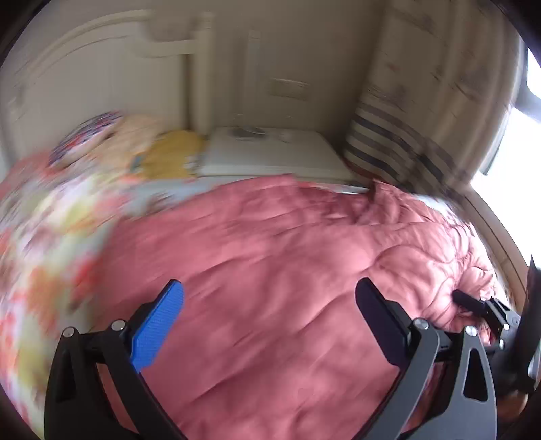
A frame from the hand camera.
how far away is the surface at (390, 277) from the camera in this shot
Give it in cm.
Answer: The surface at (390, 277) sits about 14.7 centimeters away.
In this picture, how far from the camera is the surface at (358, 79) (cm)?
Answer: The depth is 72.3 centimeters.
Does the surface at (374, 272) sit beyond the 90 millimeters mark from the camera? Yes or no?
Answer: Yes
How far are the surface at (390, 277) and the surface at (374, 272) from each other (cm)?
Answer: 1.5 centimeters
